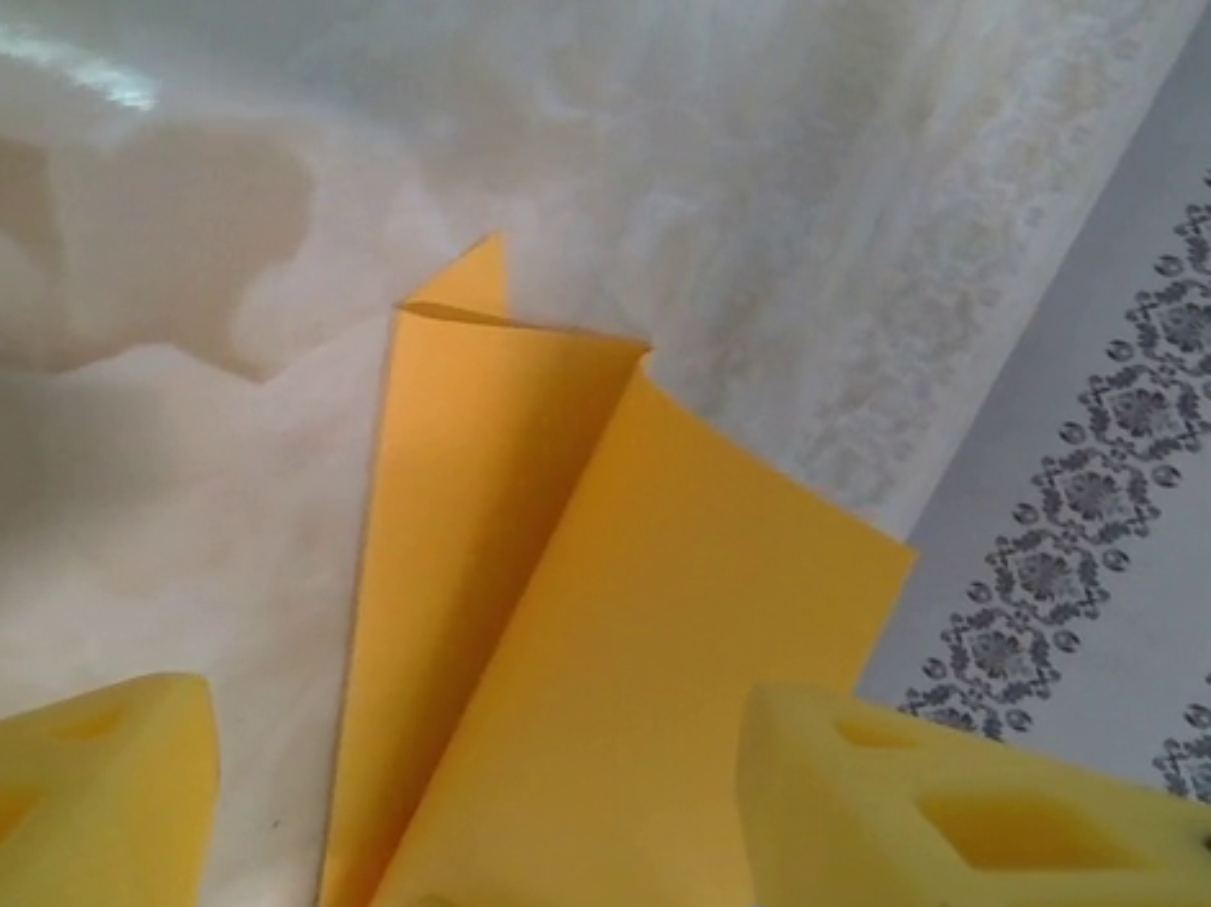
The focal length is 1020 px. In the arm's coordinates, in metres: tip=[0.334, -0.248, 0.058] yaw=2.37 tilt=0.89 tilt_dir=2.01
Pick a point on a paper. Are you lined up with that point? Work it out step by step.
Paper: pixel (587, 574)
Spot straight below the gripper: (190, 490)
Error right in the picture ~ 0.046 m
Error up in the picture ~ -0.040 m
Picture right, in the arm's axes = (cos(yaw), sin(yaw)) = (cos(2.37), sin(2.37)) = (-0.717, 0.697)
Picture up, in the arm's axes = (-sin(yaw), cos(yaw)) = (-0.697, -0.717)
Move = error right * picture right + error up * picture up = 0.046 * (-0.717, 0.697) + (-0.040) * (-0.697, -0.717) = (-0.005, 0.061) m
New position = tip + move = (0.334, -0.248) + (-0.005, 0.061) = (0.329, -0.187) m
Distance to move = sqrt((-0.005)**2 + 0.061**2) = 0.061 m
Lined up (within 0.02 m)? 0.061 >= 0.02, so no
